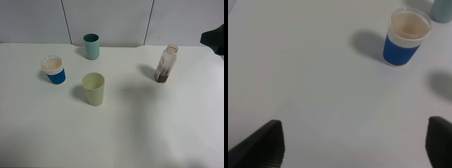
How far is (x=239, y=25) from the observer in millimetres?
479

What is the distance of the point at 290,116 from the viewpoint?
350 millimetres

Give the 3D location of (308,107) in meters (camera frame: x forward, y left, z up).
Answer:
(0.364, 0.053, -0.042)

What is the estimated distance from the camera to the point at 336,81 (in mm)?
400

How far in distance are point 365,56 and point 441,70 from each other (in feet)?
0.51

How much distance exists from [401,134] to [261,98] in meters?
0.24

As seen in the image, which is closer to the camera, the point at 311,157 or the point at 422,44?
the point at 311,157

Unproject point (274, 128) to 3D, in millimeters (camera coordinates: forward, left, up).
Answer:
(106, 32, -23)

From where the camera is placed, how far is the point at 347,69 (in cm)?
41.9

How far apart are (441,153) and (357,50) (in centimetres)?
36.2

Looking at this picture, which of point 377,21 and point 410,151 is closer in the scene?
point 410,151

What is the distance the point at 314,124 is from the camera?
0.34 m

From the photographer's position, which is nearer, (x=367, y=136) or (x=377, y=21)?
(x=367, y=136)

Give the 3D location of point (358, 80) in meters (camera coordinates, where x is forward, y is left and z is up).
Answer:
(0.405, -0.036, 0.005)

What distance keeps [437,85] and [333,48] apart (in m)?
0.22

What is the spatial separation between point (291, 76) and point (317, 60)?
64 mm

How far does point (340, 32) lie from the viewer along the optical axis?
47.7 cm

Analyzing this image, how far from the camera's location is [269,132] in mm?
102

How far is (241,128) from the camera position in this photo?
1.085 ft

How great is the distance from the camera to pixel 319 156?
31.3 cm

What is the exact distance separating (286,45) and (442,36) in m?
0.35
